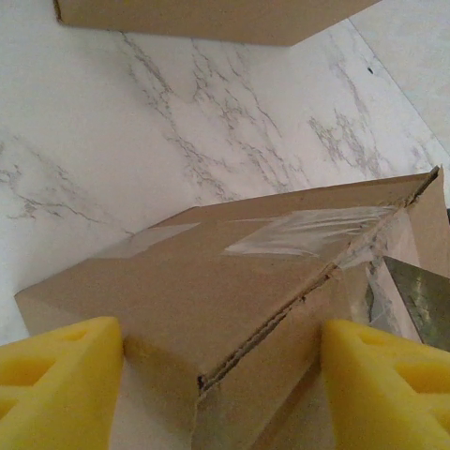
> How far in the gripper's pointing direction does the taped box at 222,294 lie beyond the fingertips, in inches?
0.3
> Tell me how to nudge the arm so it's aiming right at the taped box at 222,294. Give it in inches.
right: 0.0 / up: 0.3
